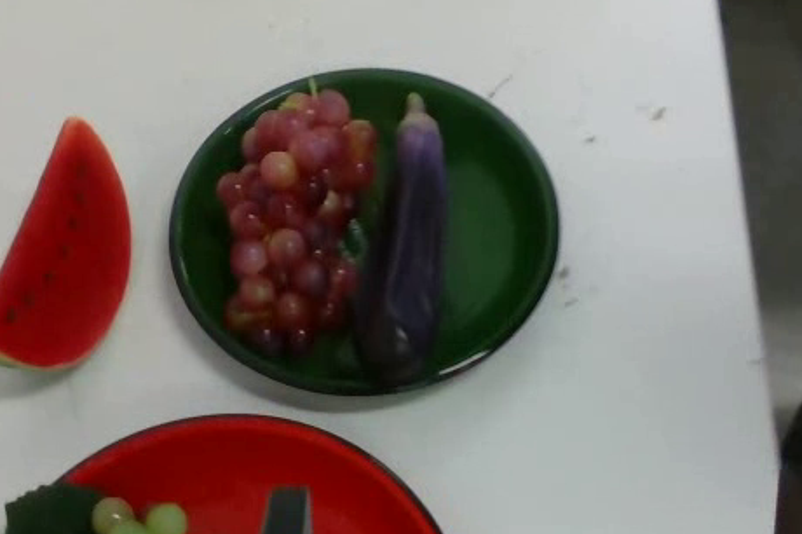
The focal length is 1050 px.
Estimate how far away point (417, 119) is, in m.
0.63
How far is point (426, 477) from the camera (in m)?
0.56
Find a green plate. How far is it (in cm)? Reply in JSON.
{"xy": [502, 227], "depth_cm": 62.3}
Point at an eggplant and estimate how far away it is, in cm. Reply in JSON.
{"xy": [398, 299], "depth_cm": 54.5}
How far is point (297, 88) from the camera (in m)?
0.65
